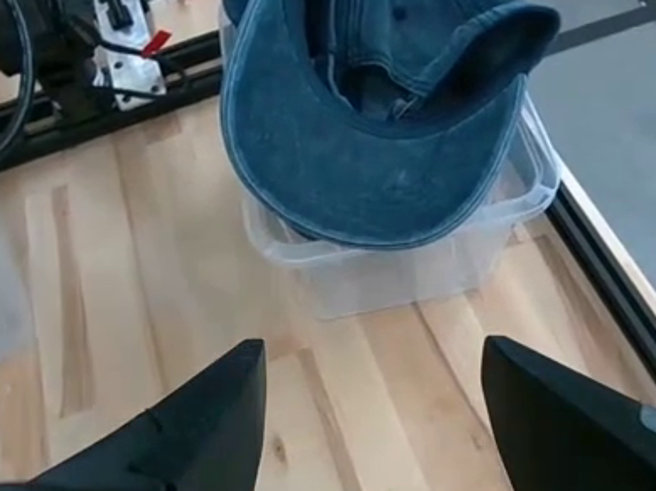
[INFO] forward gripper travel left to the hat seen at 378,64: 304 millimeters
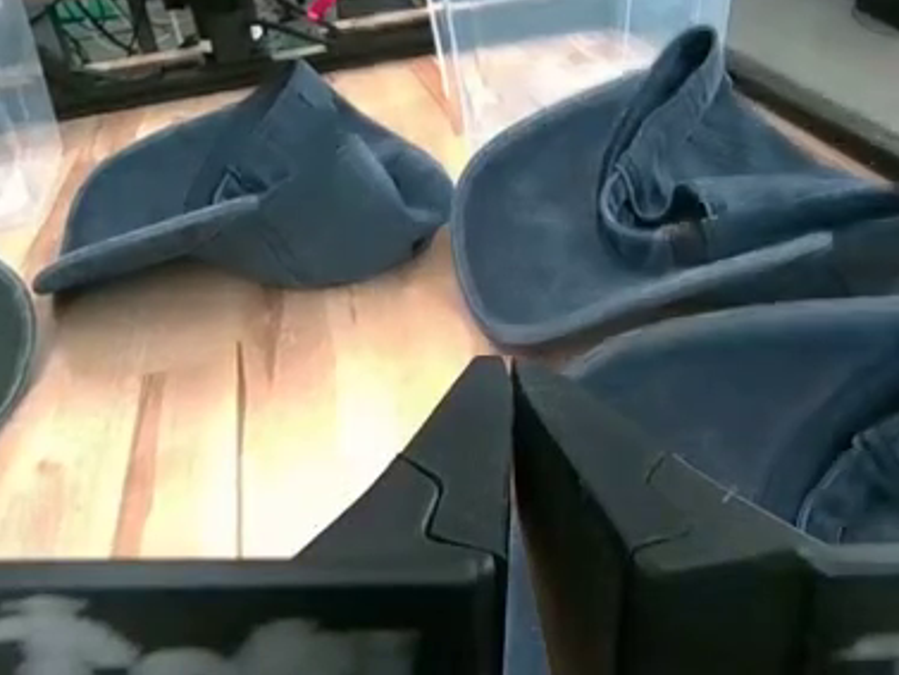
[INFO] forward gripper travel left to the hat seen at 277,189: 258 millimeters
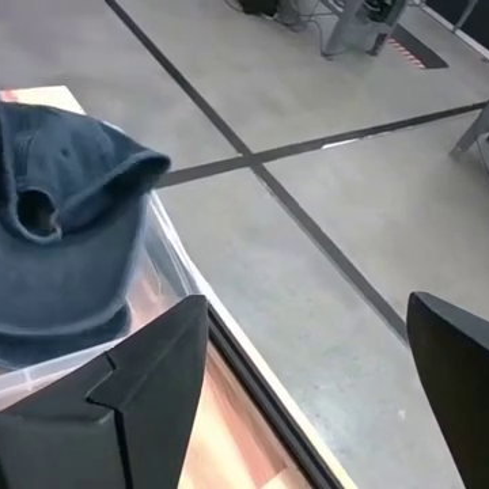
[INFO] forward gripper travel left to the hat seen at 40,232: 230 millimeters
